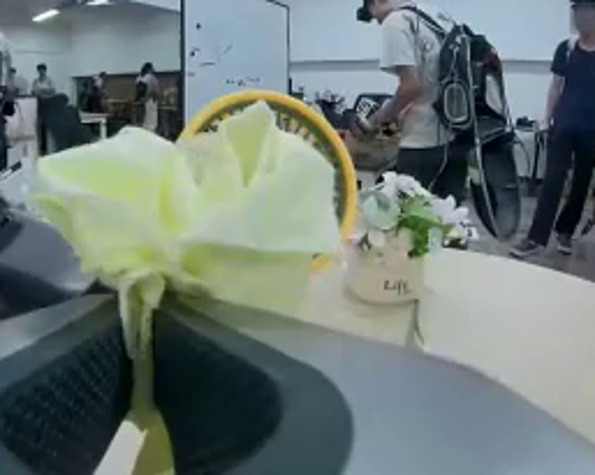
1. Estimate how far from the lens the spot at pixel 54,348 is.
6.6 cm.
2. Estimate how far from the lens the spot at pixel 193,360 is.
9.4 cm.
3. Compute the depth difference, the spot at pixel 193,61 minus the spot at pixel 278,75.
-83.3 cm.
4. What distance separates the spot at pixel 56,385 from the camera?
6.6 cm.
